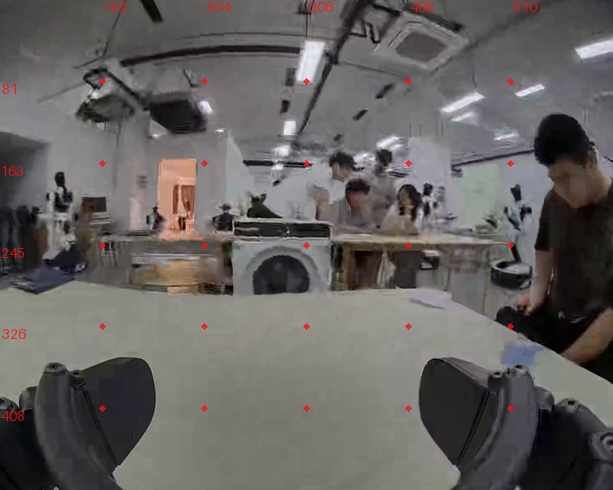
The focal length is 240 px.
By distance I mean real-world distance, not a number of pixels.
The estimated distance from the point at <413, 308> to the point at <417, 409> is 1.7 feet.
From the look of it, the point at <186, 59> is 14.7 feet from the camera.
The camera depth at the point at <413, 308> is 2.6 feet.
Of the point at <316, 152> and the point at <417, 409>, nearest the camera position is the point at <417, 409>.
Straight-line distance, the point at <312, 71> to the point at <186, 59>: 12.8 feet.
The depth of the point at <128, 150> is 14.8 feet.
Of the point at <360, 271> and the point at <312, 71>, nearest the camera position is the point at <360, 271>.
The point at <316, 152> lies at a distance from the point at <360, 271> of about 23.9 feet.
